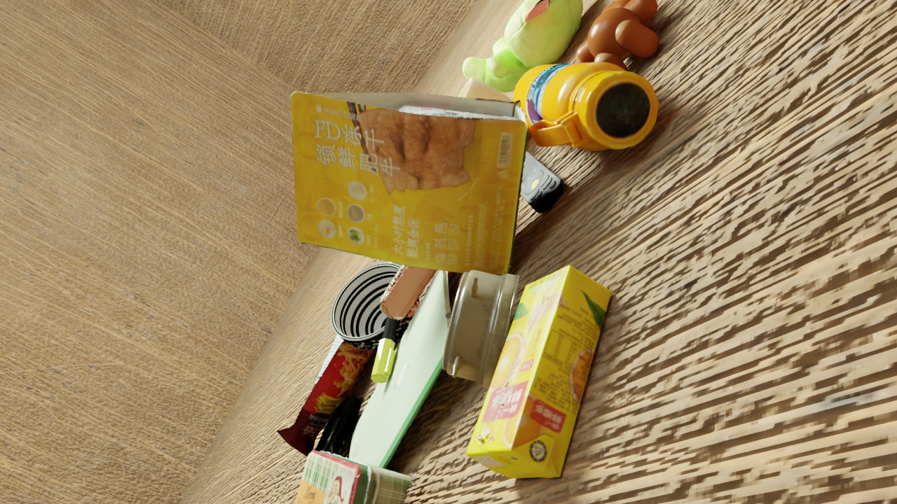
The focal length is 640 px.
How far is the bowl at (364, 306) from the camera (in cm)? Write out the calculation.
Edge pixels: (373, 265), (373, 350)
Real size ~ 11.3 cm
Size in the image = 350 - 265 = 85 px
Depth = focal length * real size / size in the image = 640 * 11.3 / 85 = 85.1 cm
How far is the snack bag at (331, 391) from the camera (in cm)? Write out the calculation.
Edge pixels: (354, 347), (291, 447)
Real size ~ 16.7 cm
Size in the image = sqrt((354 - 291)**2 + (447 - 347)**2) = 118 px
Depth = focal length * real size / size in the image = 640 * 16.7 / 118 = 90.6 cm
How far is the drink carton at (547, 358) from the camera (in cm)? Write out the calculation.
Edge pixels: (577, 271), (508, 477)
Real size ~ 14.5 cm
Size in the image = sqrt((577 - 508)**2 + (477 - 271)**2) = 217 px
Depth = focal length * real size / size in the image = 640 * 14.5 / 217 = 42.8 cm
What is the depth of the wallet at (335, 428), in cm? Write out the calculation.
Edge pixels: (353, 393), (330, 453)
Real size ~ 8.1 cm
Size in the image = sqrt((353 - 330)**2 + (453 - 393)**2) = 64 px
Depth = focal length * real size / size in the image = 640 * 8.1 / 64 = 81.0 cm
